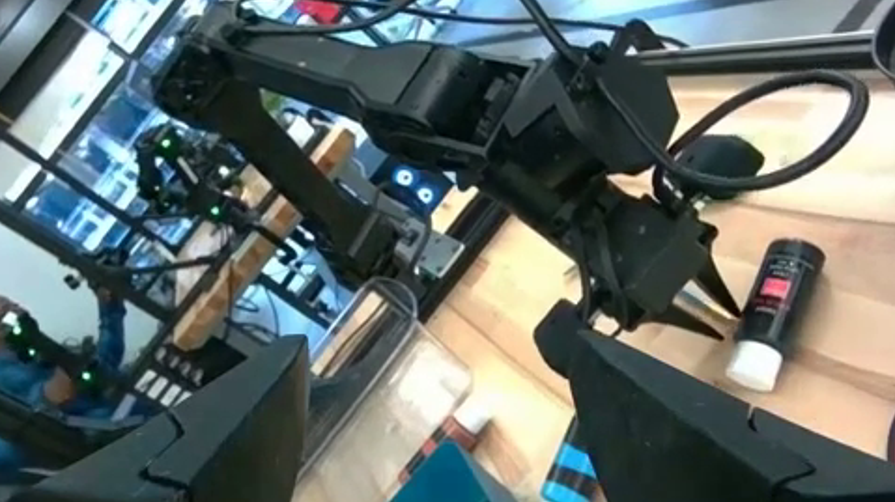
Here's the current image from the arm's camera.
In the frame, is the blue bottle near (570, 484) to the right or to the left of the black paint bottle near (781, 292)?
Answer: left
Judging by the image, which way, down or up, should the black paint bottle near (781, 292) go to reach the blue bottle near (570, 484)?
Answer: down
